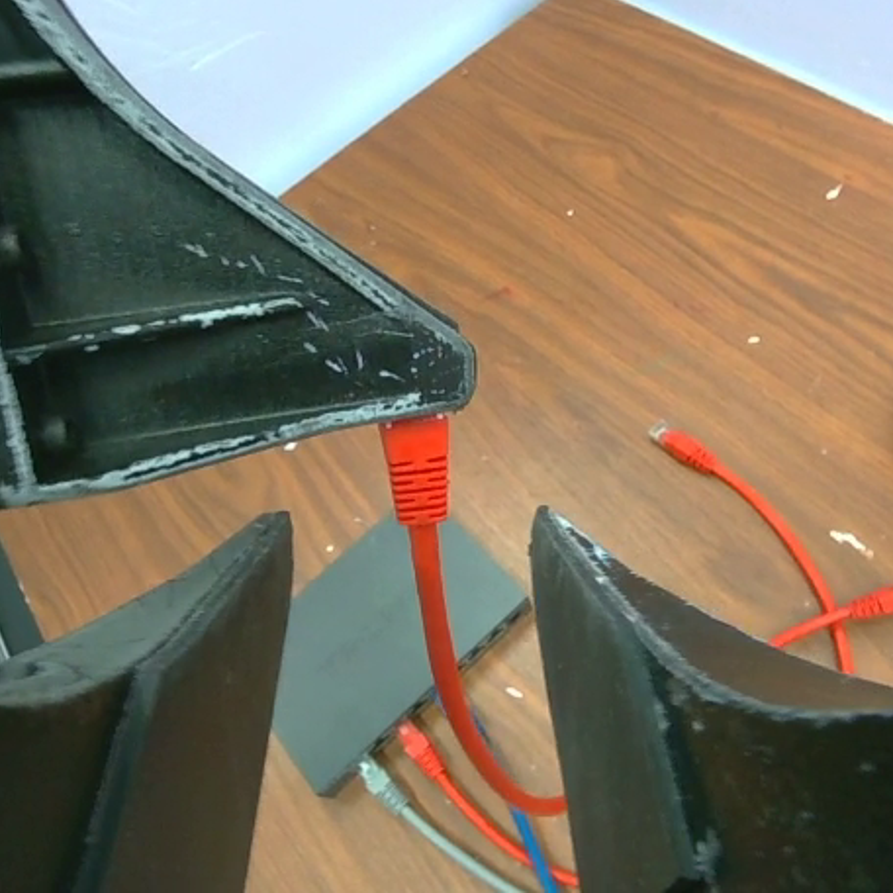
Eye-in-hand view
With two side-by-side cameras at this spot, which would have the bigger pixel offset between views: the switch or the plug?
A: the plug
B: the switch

A

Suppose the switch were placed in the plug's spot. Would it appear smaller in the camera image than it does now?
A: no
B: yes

A

